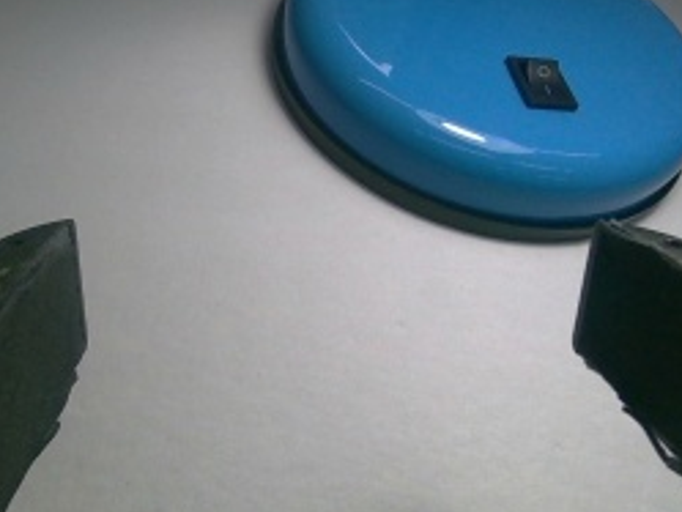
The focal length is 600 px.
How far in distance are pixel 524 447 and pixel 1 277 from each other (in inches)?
4.58

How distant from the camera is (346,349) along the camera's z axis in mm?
144

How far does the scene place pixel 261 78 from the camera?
0.632 feet

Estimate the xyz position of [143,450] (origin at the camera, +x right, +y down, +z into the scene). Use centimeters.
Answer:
(-4.1, 4.0, 11.9)

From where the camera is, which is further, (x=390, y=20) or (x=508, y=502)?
(x=390, y=20)

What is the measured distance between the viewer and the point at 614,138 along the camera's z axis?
6.87 inches

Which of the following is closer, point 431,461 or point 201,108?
point 431,461

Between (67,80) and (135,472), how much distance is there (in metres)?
0.121

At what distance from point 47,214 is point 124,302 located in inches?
1.31

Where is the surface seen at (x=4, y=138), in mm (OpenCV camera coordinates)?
(-94, -33, 155)

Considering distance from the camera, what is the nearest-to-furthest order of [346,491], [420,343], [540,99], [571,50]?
1. [346,491]
2. [420,343]
3. [540,99]
4. [571,50]

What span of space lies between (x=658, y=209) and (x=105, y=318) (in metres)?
0.168

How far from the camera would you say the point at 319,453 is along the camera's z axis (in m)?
0.128

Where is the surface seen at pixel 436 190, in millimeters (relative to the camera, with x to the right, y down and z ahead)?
(26, -18, 168)

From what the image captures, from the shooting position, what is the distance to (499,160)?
0.163m

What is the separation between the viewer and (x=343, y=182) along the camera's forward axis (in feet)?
0.572

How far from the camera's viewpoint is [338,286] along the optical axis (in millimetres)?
153

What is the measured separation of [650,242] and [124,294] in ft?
0.352

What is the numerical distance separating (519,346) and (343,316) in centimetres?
4.5

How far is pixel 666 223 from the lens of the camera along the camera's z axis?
19.4cm

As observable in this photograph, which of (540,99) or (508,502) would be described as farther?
(540,99)

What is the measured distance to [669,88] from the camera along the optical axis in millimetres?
194

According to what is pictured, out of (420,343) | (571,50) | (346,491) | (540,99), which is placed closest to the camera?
(346,491)
